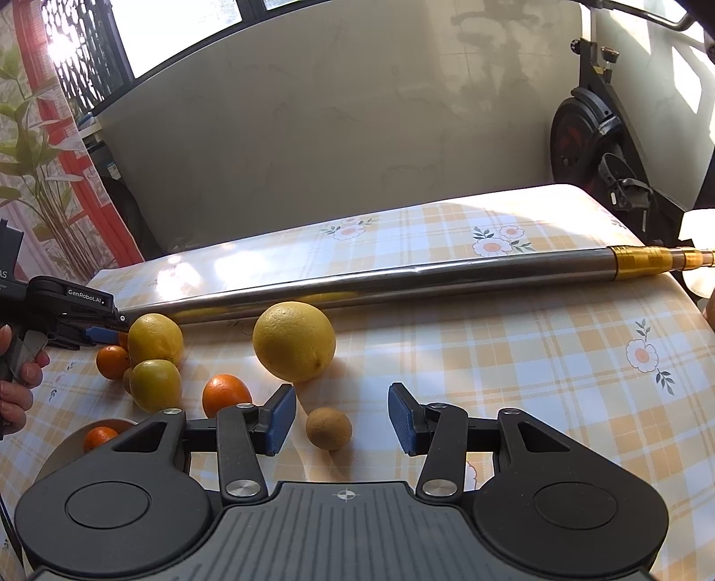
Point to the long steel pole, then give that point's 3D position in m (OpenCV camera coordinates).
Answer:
(402,281), at (0.048, -0.024, 0.261)

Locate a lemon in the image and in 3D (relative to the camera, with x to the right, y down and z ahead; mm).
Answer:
[155, 338], at (-164, 23, 260)

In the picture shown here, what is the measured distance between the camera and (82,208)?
2.533 ft

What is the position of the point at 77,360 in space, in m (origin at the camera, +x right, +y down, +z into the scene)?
(-0.368, 0.067, 0.353)

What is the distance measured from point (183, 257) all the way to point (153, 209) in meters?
1.360

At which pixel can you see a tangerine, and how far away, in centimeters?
(226, 394), 21.1 centimeters

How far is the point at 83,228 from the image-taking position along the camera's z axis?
0.786m

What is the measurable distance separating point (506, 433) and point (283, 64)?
140.9 cm

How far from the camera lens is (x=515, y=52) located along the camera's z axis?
2.792ft

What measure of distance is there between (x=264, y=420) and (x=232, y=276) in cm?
32.6

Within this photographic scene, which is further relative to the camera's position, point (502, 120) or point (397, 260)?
point (502, 120)

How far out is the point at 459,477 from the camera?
0.061 m

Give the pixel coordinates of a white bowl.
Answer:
[67, 447]

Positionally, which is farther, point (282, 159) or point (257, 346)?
point (282, 159)

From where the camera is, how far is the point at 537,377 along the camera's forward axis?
0.189 metres

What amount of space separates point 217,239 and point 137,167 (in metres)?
0.607

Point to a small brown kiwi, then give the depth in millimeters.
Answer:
(328,427), 183 millimeters

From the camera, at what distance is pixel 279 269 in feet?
1.226

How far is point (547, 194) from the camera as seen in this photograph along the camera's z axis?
36.4 centimetres

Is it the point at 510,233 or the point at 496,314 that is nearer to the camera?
the point at 496,314

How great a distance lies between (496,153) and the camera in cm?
115.1

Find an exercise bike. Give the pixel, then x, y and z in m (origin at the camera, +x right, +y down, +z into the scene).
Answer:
(595, 133), at (0.721, -0.509, 0.638)

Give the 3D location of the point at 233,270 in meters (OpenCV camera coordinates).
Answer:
(-0.136, -0.053, 0.404)
